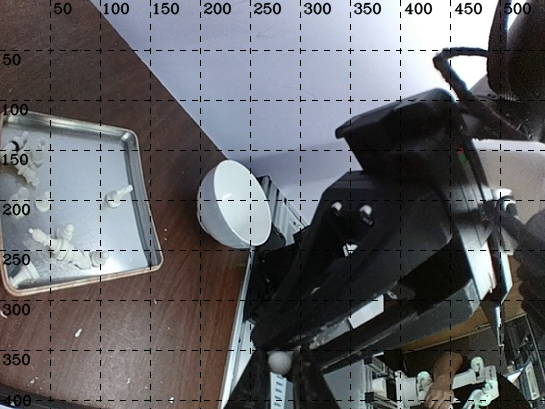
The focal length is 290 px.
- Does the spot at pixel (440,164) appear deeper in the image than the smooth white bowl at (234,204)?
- no
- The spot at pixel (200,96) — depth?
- about 0.481 meters
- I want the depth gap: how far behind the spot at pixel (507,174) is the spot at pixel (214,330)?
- about 0.254 meters
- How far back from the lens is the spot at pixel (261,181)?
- about 0.593 meters
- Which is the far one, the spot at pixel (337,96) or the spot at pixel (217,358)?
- the spot at pixel (337,96)
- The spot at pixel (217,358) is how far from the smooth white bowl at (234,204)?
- about 0.210 meters
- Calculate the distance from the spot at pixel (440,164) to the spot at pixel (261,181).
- about 0.527 meters
